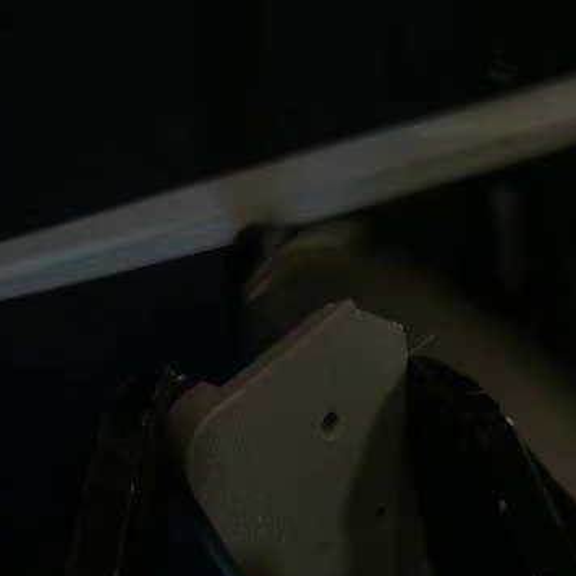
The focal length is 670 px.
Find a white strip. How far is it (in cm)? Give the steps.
Position in the image: (337, 178)
Edge pixels: (214, 180), (231, 239)
Size in pixels = √((231 − 214)² + (239 − 180)²) = 61 px
Real size ≈ 5.6 cm
Distance from the camera = focal length × real size / size in pixels = 670 × 5.6 / 61 = 61.5 cm
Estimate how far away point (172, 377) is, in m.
0.10
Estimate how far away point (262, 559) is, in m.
0.10
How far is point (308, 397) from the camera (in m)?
0.10
